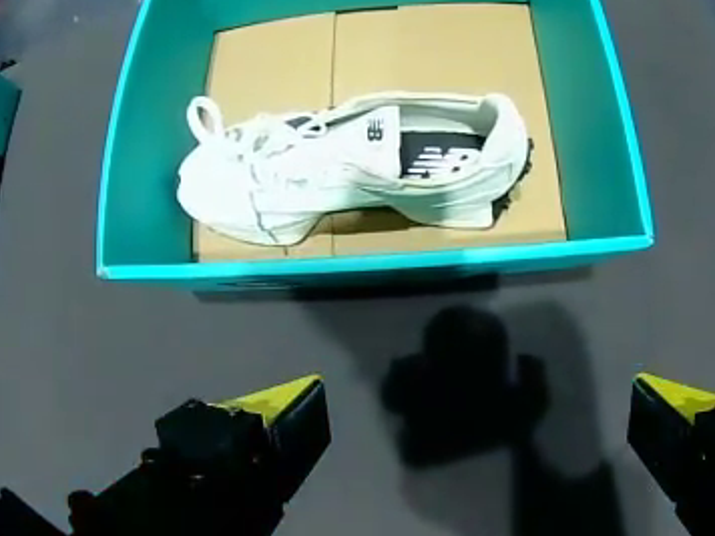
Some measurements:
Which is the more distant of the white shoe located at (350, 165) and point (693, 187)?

Point (693, 187).

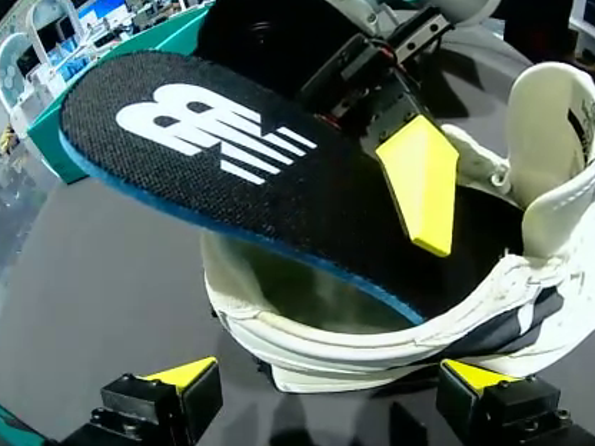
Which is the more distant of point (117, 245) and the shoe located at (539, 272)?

Point (117, 245).

